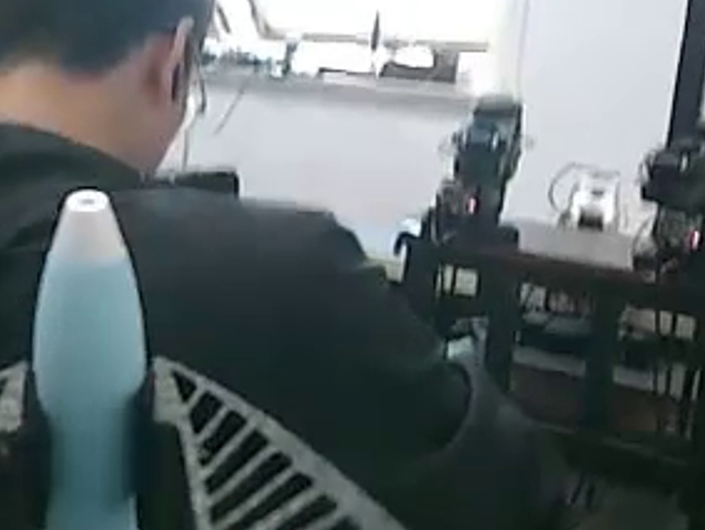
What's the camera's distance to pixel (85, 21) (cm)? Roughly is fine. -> 74 cm
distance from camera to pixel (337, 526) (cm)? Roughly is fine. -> 10 cm
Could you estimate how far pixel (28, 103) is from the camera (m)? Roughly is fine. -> 0.74 m
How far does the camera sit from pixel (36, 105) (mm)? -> 745 mm
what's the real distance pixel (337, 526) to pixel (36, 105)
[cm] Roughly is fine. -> 69 cm
